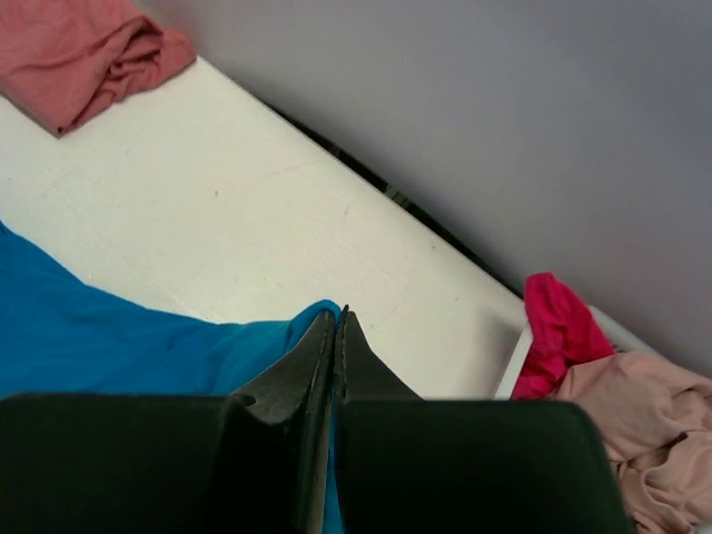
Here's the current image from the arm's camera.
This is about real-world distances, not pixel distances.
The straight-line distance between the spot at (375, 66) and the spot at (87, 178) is 14.9 in.
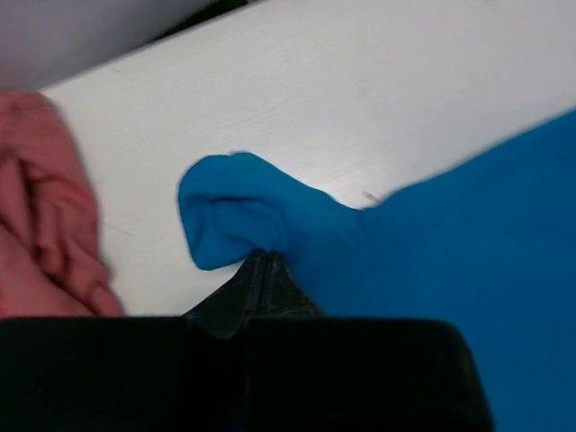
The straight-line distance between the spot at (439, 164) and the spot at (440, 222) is 1.7 in.
